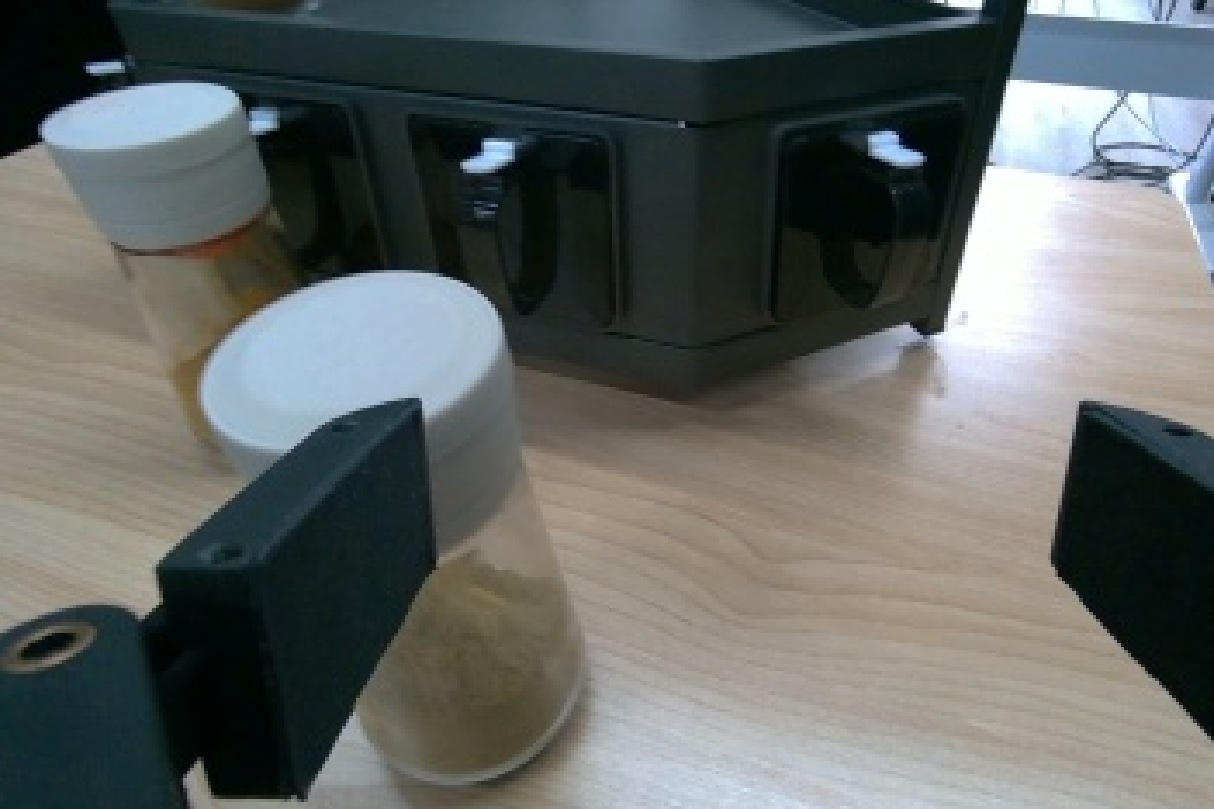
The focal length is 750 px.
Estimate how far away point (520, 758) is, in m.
0.210
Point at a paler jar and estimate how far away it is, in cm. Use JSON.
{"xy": [150, 143], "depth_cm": 22.5}
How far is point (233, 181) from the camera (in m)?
0.248
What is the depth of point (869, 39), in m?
0.255
